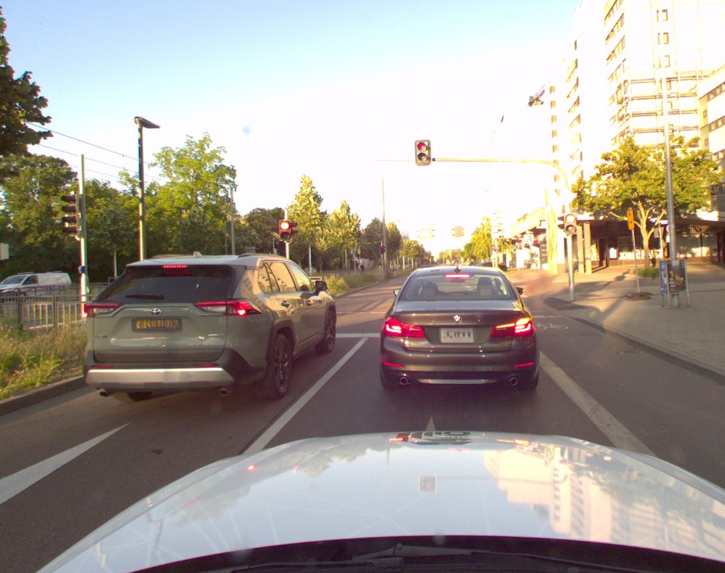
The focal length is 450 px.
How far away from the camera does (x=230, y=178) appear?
248ft

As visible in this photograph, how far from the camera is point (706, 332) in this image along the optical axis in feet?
24.2

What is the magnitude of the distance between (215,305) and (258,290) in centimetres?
56

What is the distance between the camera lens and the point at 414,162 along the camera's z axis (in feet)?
53.5

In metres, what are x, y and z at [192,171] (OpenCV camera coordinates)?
(-25.14, -17.34, 72.14)

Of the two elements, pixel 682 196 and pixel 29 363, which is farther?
pixel 682 196

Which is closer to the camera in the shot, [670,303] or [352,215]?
[670,303]

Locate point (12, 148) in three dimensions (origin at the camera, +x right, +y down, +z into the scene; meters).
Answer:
(-5.13, -2.05, 7.49)

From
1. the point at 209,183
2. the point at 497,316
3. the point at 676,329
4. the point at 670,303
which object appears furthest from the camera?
the point at 209,183

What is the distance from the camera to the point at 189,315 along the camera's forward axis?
473 cm

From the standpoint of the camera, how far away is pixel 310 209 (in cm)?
2634

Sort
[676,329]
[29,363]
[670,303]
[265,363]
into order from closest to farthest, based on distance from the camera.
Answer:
[265,363] → [29,363] → [676,329] → [670,303]

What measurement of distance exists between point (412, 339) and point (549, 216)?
41652 millimetres

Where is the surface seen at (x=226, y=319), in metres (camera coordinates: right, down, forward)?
(-1.28, 0.30, 4.70)

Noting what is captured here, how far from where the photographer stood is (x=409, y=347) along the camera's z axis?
186 inches

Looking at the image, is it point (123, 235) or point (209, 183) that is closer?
point (123, 235)

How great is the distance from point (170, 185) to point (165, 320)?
2908 inches

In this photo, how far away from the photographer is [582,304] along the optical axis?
13776mm

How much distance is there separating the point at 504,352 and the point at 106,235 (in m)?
29.5

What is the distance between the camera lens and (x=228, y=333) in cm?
472

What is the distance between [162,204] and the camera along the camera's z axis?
66.2 metres

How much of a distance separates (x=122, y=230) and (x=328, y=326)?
87.6 feet

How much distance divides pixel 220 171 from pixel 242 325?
236 ft
